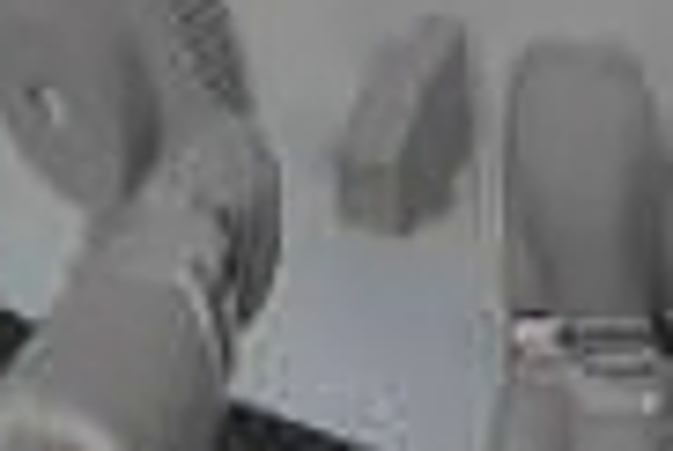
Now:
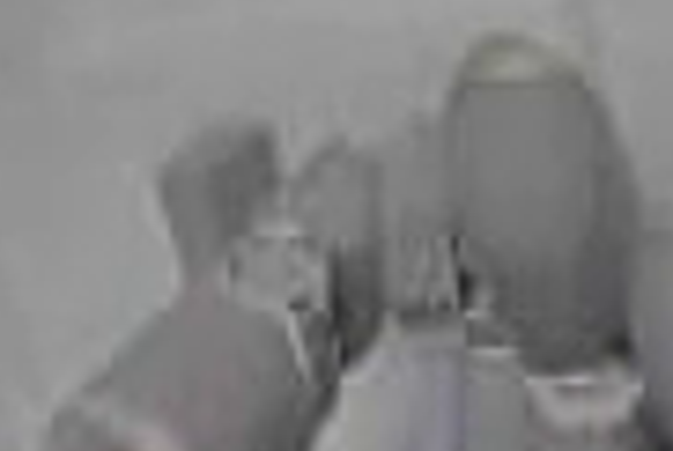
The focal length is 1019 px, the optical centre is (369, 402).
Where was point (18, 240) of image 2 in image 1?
out of view
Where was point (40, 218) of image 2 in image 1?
out of view
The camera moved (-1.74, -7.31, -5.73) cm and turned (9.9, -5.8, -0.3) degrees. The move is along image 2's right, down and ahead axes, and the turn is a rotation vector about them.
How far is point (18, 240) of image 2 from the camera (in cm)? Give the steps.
Same point in image 1: out of view, so can't triangulate
Depth ≈ 23.4 cm
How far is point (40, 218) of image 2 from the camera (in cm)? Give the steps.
Same point in image 1: out of view, so can't triangulate
Depth ≈ 22.3 cm
